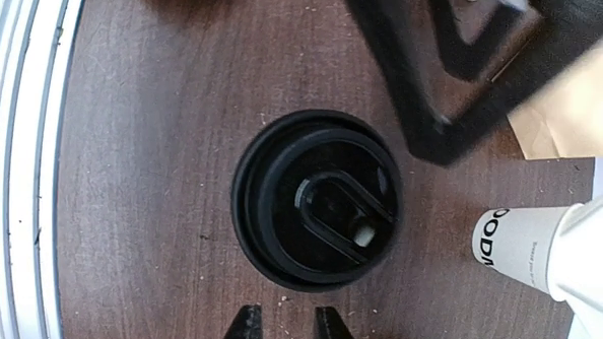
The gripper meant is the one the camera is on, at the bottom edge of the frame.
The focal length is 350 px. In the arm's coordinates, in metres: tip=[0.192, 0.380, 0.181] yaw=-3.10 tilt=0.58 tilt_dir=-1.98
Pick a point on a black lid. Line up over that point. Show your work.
Black lid: at (317, 202)
Where the gripper would land: (228, 233)
Error right in the picture ≈ 0.027 m
Error up in the picture ≈ 0.033 m
Picture right, in the arm's axes = (cos(yaw), sin(yaw)) = (cos(-3.10), sin(-3.10)) = (-0.999, -0.042)
Picture up, in the arm's axes = (-sin(yaw), cos(yaw)) = (0.042, -0.999)
Move = error right × picture right + error up × picture up = 0.027 × (-0.999, -0.042) + 0.033 × (0.042, -0.999) = (-0.026, -0.034) m
Goal = tip + move = (0.192, 0.380) + (-0.026, -0.034) = (0.166, 0.346) m
Distance to move = √((-0.026)² + (-0.034)²) = 0.043 m
Lined up before moving (within 0.02 m)? 0.043 ≥ 0.02, so no
